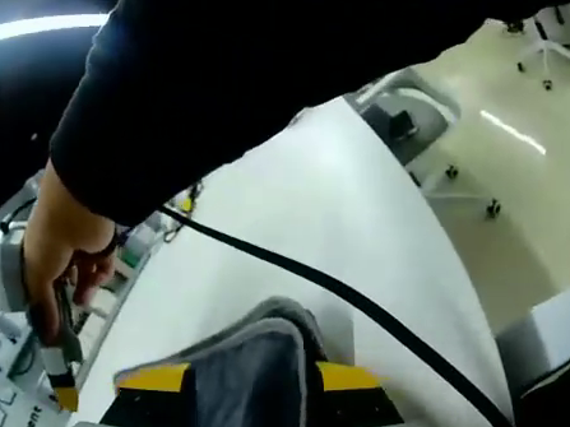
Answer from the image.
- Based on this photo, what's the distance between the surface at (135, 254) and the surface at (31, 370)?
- 1.805m
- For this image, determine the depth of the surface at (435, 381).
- 0.080m
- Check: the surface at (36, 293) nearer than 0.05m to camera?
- no
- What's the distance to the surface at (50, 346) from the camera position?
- 0.134m
